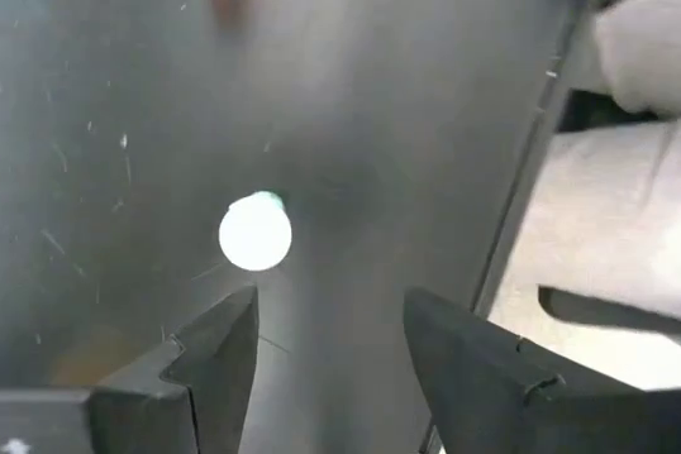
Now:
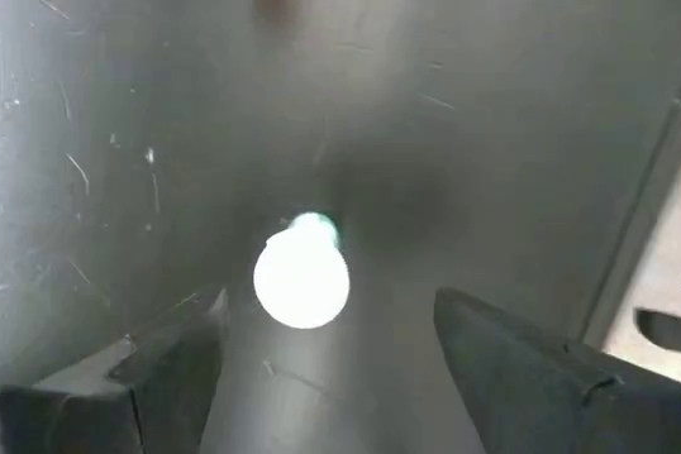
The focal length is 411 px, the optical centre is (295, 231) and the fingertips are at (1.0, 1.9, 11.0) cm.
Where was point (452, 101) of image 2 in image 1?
[378, 100]
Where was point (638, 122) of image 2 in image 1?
[513, 122]
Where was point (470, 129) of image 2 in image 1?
[390, 128]
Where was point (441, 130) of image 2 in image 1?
[368, 128]
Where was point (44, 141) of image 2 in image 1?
[25, 125]
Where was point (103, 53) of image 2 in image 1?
[80, 49]
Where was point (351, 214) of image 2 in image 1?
[295, 195]
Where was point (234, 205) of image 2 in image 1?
[196, 185]
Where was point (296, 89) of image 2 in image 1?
[251, 86]
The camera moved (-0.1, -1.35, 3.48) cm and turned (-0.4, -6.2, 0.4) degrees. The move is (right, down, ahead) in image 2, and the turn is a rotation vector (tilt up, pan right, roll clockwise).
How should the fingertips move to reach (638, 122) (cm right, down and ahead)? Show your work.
Same point in image 1: (513, 122)
Lens distortion: small
With the camera's turn undone = (513, 122) rotated by (0.4, 6.2, -0.4) degrees = (573, 110)
Shift in x = 573 - 638 = -65 px
Pixels from centre = 573 - 295 = 278 px
Depth = (focal length * move right - pixels from centre * move ahead) / shift = (411 * (-0.1) - 278 * 3.48) / (-65) = (-41.1 - 967.44) / (-65) = -1008.54 / (-65) = 15.5 cm
Right of the camera ~ 13.1 cm
Down from the camera ~ -4.2 cm
From the fingertips = (right, down, depth) - fingertips = (13.1, -4.2, 15.5) - (1.0, 1.9, 11.0) = (12.1, -6.1, 4.5) cm
Between the fingers? no
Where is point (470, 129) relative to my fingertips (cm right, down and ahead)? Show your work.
Same point in image 1: (390, 128)
Lens distortion: small
With the camera's turn undone = (390, 128) rotated by (0.4, 6.2, -0.4) degrees = (438, 121)
Shift in x = 438 - 470 = -32 px
Pixels from centre = 438 - 295 = 143 px
Depth = (focal length * move right - pixels from centre * move ahead) / shift = (411 * (-0.1) - 143 * 3.48) / (-32) = (-41.1 - 497.64) / (-32) = -538.74 / (-32) = 16.8 cm
Right of the camera = (x - centre x) * depth / focal length = (470 - 295) * 16.8 / 411 = 7.2 cm
Down from the camera = (y - centre y) * depth / focal length = (129 - 231) * 16.8 / 411 = -4.2 cm
From the fingertips = (right, down, depth) - fingertips = (7.2, -4.2, 16.8) - (1.0, 1.9, 11.0) = (6.2, -6.1, 5.8) cm
Between the fingers? no
